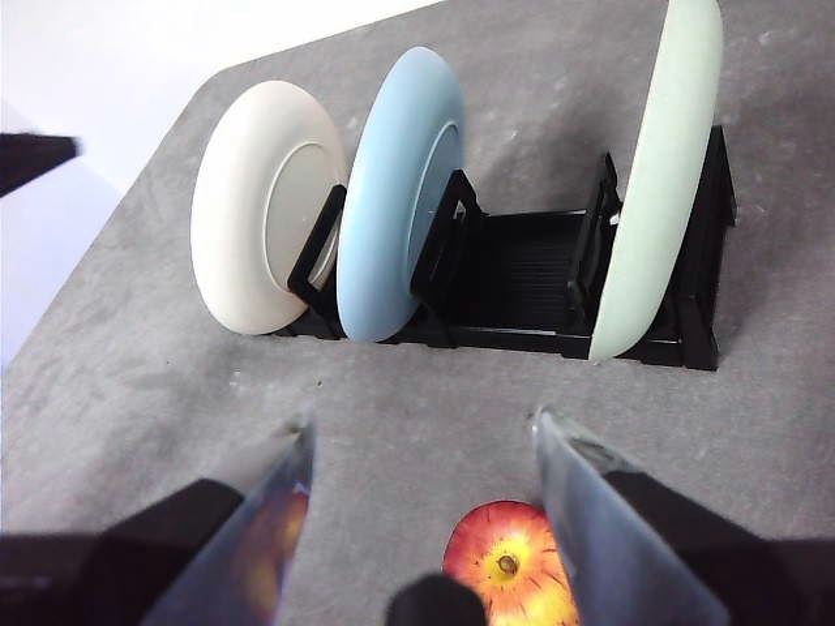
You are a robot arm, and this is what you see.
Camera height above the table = 34 cm
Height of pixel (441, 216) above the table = 7 cm
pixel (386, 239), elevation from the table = 14 cm
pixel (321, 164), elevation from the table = 10 cm
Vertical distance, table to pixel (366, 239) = 15 cm
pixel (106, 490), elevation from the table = 0 cm
